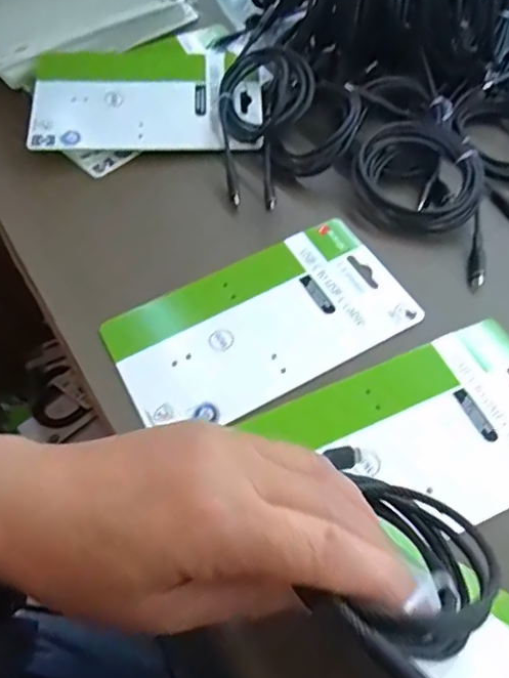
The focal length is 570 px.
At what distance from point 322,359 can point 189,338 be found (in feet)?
0.27

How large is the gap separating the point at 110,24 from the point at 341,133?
9.46 inches

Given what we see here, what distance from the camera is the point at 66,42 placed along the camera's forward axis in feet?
1.57

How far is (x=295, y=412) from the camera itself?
324 millimetres

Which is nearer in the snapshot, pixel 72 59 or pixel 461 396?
pixel 461 396

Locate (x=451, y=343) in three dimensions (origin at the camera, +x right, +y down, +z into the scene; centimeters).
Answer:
(11.8, 0.3, 34.2)

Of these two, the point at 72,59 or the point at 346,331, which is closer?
the point at 346,331

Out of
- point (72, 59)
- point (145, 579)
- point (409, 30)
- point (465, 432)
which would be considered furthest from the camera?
point (72, 59)

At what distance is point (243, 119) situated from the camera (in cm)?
44.8

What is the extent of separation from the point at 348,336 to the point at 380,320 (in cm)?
2.3

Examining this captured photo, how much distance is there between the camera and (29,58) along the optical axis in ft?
1.54

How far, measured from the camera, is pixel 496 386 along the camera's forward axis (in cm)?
32.6

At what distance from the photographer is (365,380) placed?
1.091 feet

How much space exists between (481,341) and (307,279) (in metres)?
0.11

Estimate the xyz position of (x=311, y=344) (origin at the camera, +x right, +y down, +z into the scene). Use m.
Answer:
(0.035, 0.003, 0.346)

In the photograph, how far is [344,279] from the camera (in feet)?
1.21

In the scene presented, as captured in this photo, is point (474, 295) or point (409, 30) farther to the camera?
point (409, 30)

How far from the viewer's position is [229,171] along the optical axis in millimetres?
410

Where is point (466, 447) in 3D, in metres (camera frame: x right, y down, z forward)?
(0.115, 0.059, 0.309)

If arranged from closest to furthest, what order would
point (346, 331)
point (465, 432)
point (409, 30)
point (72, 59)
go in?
point (465, 432)
point (346, 331)
point (409, 30)
point (72, 59)

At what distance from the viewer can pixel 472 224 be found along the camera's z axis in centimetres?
37.7

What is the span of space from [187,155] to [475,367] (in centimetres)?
26.2

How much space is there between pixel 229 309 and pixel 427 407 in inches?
5.22
